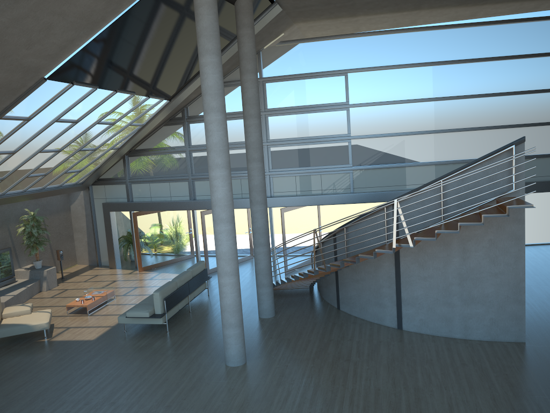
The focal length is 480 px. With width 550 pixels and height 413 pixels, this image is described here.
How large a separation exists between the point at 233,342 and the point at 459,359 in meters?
3.85

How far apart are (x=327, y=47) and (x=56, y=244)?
1105 cm

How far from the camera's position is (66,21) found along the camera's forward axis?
23.9 feet

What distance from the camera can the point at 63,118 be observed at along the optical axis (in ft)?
33.8

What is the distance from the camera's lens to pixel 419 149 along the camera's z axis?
13.5 meters

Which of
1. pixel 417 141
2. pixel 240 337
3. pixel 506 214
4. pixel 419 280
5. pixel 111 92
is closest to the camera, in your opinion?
pixel 506 214

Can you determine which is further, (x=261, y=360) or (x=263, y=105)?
(x=263, y=105)

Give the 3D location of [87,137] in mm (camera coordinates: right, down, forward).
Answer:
(-4826, -1766, 12280)

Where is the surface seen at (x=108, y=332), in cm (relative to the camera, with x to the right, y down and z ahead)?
(-363, 275, 1041)

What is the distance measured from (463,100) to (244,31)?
6.85 meters

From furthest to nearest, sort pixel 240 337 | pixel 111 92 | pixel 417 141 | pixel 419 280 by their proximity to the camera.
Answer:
pixel 417 141 > pixel 111 92 > pixel 419 280 > pixel 240 337

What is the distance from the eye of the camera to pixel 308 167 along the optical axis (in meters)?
14.0

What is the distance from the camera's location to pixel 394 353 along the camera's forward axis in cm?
845

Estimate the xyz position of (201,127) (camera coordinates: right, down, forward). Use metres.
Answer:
(-2.25, -2.42, 14.62)

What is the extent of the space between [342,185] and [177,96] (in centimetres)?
530

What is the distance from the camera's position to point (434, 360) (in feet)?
26.4

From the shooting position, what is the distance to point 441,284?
8.84 meters

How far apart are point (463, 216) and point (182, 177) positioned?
9.70m

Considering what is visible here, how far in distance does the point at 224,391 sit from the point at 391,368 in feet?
9.10

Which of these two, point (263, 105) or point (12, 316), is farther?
point (263, 105)

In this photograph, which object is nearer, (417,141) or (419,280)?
(419,280)

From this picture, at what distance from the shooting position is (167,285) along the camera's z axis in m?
10.4

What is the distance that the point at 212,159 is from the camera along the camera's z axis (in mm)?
7926
